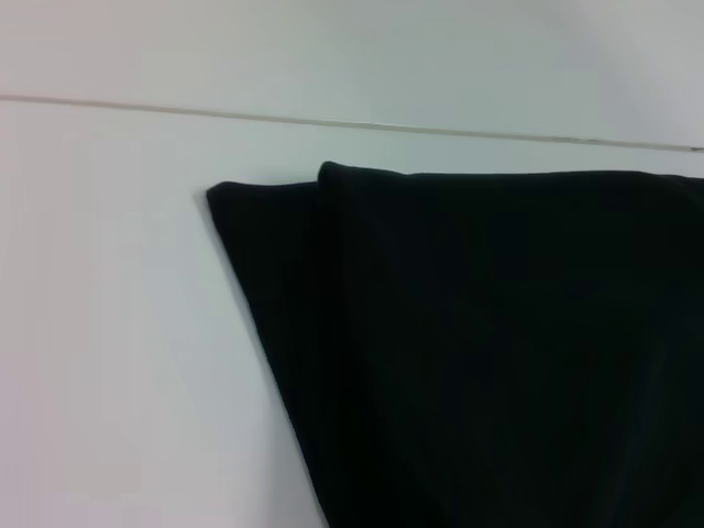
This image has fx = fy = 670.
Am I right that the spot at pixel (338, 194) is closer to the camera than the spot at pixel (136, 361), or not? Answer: no
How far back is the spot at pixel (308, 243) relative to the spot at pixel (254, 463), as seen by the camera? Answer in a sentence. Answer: Along the optical axis, the spot at pixel (308, 243) lies beyond the spot at pixel (254, 463) by 0.055 m.
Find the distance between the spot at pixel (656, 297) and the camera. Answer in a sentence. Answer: Relative to the camera, the spot at pixel (656, 297) sits at a depth of 0.329 m.
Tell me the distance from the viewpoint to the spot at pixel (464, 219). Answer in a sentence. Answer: In this image, the depth of the spot at pixel (464, 219) is roughly 0.318 m.
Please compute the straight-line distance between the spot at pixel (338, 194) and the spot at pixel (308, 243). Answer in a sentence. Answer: The Euclidean distance from the spot at pixel (338, 194) to the spot at pixel (308, 243) measures 0.029 m.
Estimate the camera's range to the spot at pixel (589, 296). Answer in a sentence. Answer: From where the picture was taken, the spot at pixel (589, 296) is about 0.310 m away.
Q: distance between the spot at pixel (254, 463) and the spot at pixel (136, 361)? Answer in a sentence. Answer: The estimated distance from the spot at pixel (136, 361) to the spot at pixel (254, 463) is 0.052 m.
